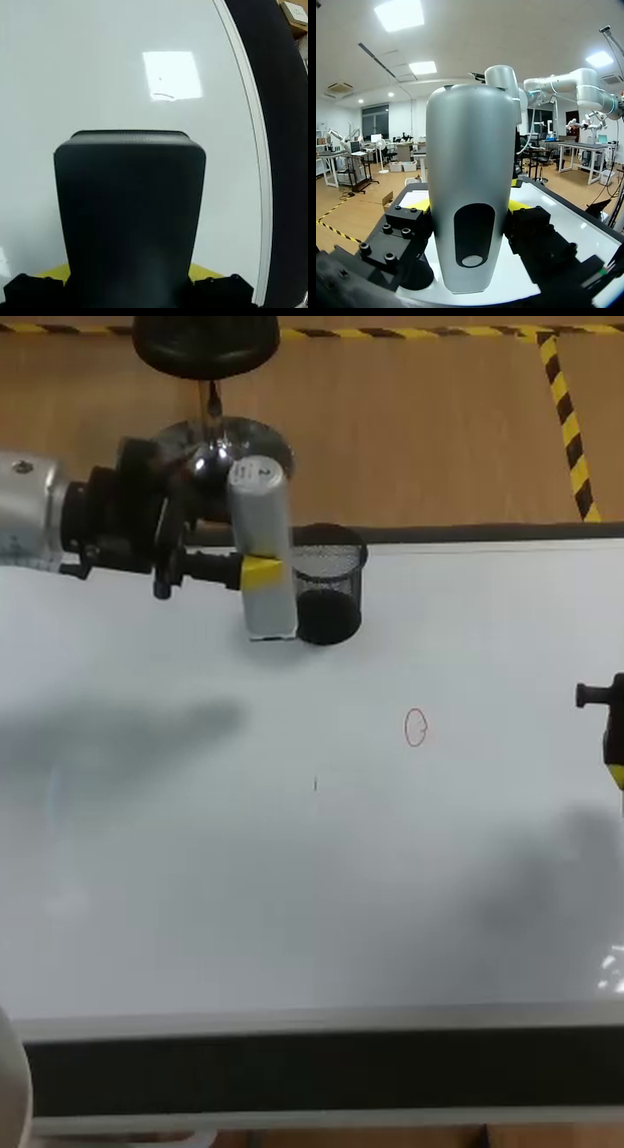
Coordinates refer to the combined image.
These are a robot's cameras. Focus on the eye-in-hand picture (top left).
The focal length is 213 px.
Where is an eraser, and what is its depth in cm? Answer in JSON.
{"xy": [130, 233], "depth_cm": 7.4}
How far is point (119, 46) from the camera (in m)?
0.167
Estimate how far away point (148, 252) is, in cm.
7.7
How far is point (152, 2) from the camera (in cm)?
16.3
